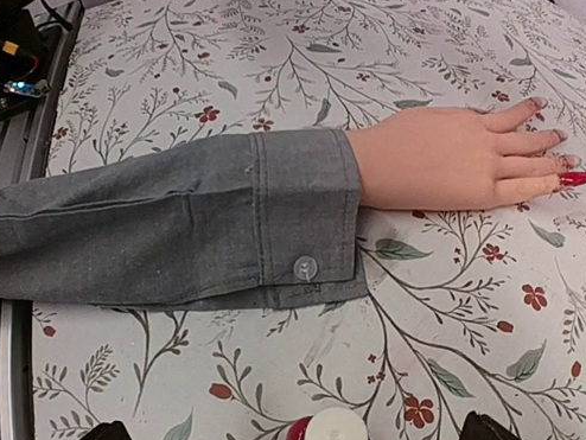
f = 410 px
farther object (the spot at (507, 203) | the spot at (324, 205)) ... the spot at (507, 203)
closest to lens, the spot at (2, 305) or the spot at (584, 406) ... the spot at (584, 406)
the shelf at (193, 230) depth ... shelf not visible
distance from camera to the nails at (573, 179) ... 198 millimetres
